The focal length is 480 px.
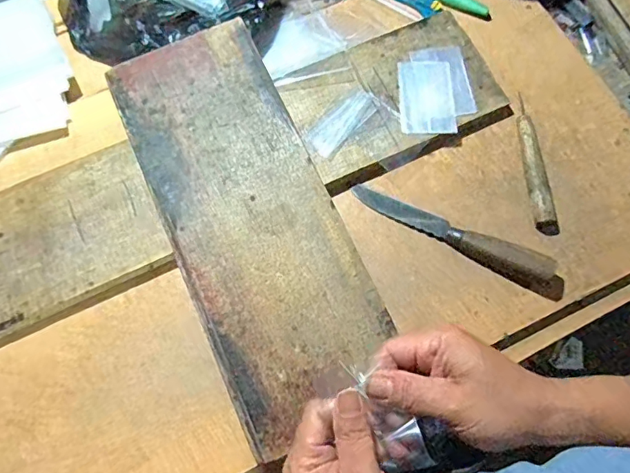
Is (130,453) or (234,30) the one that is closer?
(130,453)

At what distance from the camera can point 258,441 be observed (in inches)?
19.09

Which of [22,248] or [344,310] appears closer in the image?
[344,310]

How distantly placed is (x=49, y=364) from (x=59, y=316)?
5.2 cm

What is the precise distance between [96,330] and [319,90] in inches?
15.32

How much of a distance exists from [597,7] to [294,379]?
0.65 meters

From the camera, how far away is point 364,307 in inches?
20.26

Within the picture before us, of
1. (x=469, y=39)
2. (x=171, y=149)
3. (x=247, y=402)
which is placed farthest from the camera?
(x=469, y=39)

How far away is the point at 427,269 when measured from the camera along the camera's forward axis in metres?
0.56

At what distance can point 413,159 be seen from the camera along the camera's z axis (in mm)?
590

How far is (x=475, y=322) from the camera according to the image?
53.5 centimetres

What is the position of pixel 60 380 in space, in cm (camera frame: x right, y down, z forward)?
(-27.6, 15.6, 54.5)

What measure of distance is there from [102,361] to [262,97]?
1.149ft

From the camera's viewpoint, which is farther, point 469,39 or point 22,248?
point 469,39

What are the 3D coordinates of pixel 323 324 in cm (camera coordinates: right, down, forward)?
(1.0, 9.2, 51.1)

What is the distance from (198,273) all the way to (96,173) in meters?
0.19

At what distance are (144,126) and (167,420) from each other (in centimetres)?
33.1

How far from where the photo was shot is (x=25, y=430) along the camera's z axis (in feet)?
1.74

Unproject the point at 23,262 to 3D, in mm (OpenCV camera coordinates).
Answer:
(-327, 29, 562)

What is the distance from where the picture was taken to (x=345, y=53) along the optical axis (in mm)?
629

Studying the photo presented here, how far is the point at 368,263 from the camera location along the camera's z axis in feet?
1.85

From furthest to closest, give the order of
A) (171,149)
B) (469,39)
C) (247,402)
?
(469,39) → (171,149) → (247,402)

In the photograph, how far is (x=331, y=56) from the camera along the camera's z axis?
63.5cm
